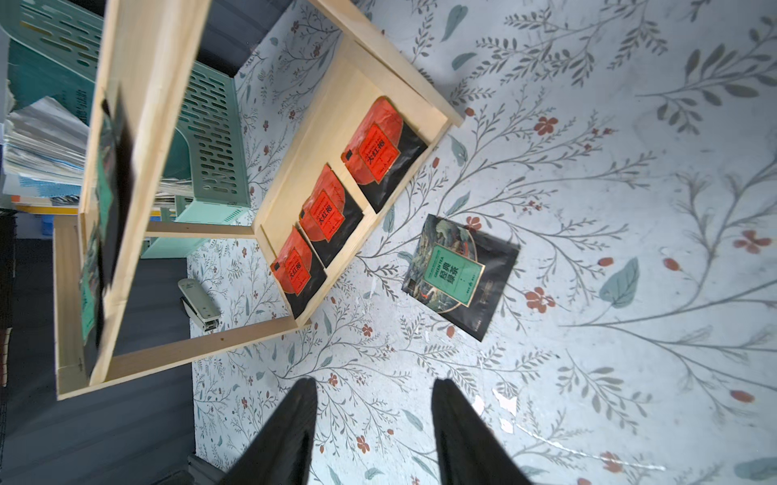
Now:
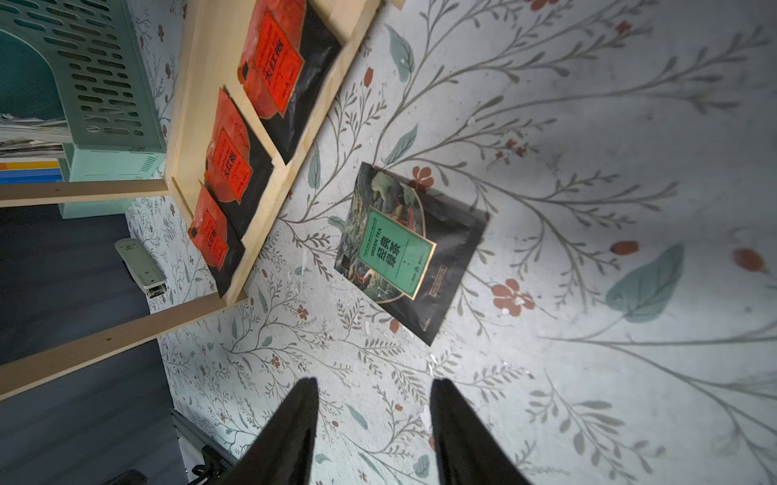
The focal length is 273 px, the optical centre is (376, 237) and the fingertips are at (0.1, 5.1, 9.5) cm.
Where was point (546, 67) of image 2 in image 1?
[549, 163]
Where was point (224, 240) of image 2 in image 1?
[308, 271]
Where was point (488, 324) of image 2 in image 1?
[524, 321]
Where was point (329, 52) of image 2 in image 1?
[418, 149]
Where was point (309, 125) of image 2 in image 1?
[396, 189]
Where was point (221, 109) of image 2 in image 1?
[323, 177]
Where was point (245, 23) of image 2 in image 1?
[352, 128]
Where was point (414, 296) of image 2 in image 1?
[468, 304]
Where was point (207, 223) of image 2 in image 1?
[292, 258]
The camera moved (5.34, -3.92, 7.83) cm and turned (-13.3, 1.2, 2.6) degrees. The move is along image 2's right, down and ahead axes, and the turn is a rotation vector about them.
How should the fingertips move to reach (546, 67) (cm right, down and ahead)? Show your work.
Same point in image 1: (549, 163)
Lens distortion: small, but non-square pixels can throw off triangulation
Depth by eye ≈ 11.5 cm
Right of the camera ≈ 7.2 cm
Down from the camera ≈ -6.7 cm
Offset = (right, down, depth) − fingertips = (7.2, -6.7, 11.5) − (0.1, 5.1, 9.5) = (7.1, -11.8, 2.0) cm
Between the fingers? no
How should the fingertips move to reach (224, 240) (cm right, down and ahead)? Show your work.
Same point in image 1: (308, 271)
Lens distortion: small
Without the rotation = (308, 271) rotated by (13.3, -1.2, -2.6) degrees = (302, 211)
Parallax in x = 302 − 224 = 78 px
Pixels from centre = 302 − 376 = -74 px
Depth = (focal length × move right − pixels from centre × move ahead) ÷ parallax = (273 × 5.34 − (-74) × 7.83) ÷ 78 = (1457.82 − (-579.42)) ÷ 78 = 2037.24 ÷ 78 = 26.1 cm
Right of the camera = (x − centre x) × depth ÷ focal length = (224 − 376) × 26.1 ÷ 273 = -14.5 cm
Down from the camera = (y − centre y) × depth ÷ focal length = (240 − 237) × 26.1 ÷ 273 = 0.3 cm
Offset = (right, down, depth) − fingertips = (-14.5, 0.3, 26.1) − (0.1, 5.1, 9.5) = (-14.6, -4.8, 16.6) cm
Between the fingers? no
